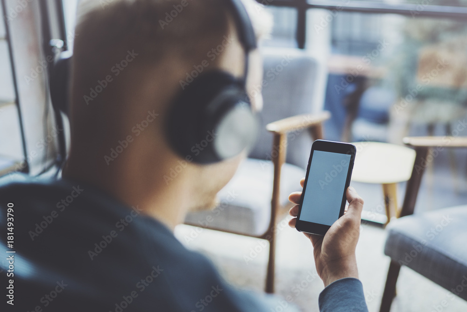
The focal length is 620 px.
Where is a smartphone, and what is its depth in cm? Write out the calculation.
Pixel: (325, 185)
Opposite edges: (312, 233), (337, 141)
Size in the image = √((337 − 312)² + (233 − 141)²) = 95 px
Real size ≈ 13.0 cm
Distance = focal length × real size / size in the image = 620 × 13.0 / 95 = 84.8 cm
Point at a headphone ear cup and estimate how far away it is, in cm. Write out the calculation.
Pixel: (210, 119)
Opposite edges: (184, 158), (237, 79)
Size in the image = √((237 − 184)² + (158 − 79)²) = 95 px
Real size ≈ 9.5 cm
Distance = focal length × real size / size in the image = 620 × 9.5 / 95 = 62.0 cm
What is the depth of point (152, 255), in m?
0.526
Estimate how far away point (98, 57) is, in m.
0.560
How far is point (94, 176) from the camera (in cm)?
56.5
